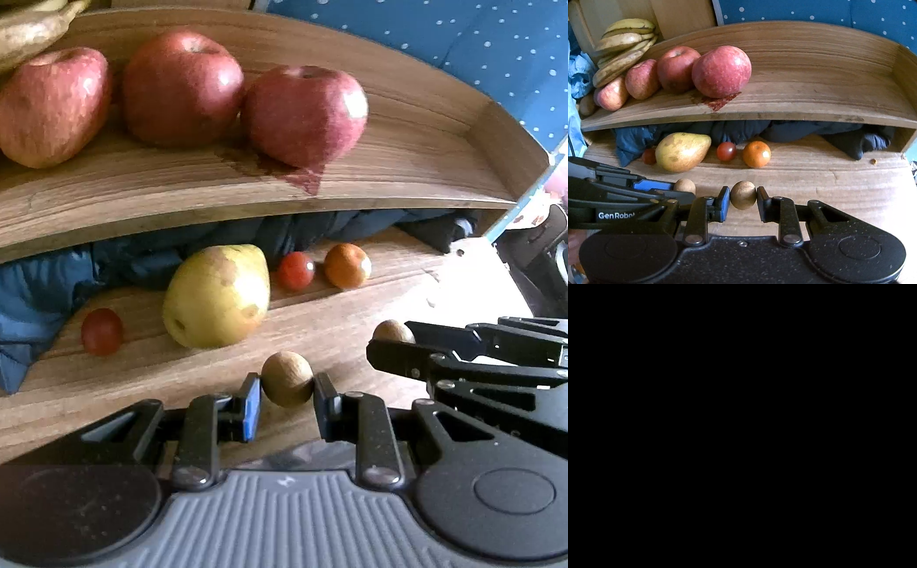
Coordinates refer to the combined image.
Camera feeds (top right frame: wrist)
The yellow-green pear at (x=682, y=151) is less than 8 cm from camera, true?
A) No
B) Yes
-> A)
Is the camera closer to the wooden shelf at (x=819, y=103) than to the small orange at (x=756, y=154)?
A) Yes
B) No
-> A)
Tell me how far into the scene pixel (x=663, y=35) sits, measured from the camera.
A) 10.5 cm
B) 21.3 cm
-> B)
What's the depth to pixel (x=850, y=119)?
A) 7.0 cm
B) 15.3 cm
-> B)
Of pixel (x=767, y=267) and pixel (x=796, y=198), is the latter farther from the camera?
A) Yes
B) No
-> A)
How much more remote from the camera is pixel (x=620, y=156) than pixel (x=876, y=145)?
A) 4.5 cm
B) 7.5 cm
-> B)
